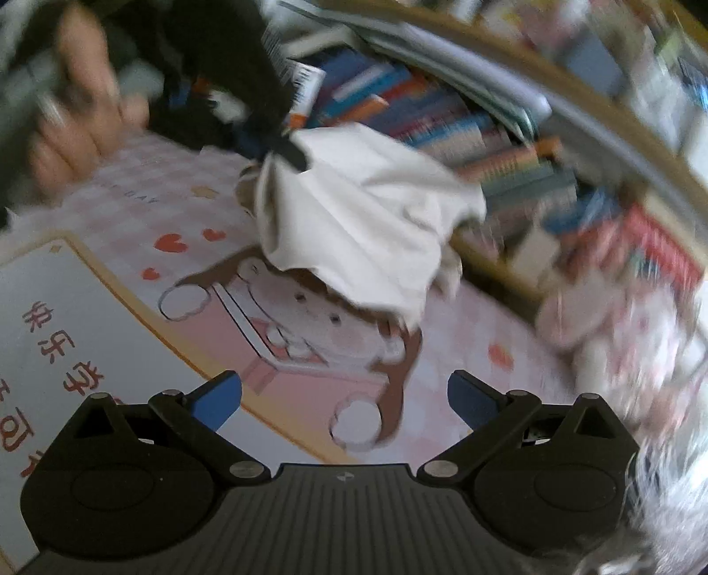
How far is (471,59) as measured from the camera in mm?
302

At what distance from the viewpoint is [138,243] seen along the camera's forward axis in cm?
25.6

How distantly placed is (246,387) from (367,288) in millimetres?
128

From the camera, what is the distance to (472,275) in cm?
47.8

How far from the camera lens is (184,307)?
226 millimetres

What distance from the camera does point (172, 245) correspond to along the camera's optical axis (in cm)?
27.3

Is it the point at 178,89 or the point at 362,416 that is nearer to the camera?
the point at 178,89

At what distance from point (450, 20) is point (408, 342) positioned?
40.9 cm

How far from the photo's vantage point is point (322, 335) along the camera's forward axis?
10.17 inches

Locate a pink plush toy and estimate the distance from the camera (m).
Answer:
(620, 319), 0.296 m

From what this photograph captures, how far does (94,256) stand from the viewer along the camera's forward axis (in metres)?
0.22

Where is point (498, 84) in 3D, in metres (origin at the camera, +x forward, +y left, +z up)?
(0.311, -0.189, 0.256)

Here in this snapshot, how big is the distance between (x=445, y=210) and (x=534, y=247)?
7.05 inches

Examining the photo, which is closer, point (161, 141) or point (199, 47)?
point (199, 47)

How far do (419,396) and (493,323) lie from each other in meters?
0.19

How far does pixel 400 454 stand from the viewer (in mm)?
197

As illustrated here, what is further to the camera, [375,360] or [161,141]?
[161,141]

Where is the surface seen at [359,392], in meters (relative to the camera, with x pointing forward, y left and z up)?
(0.227, -0.011, -0.070)
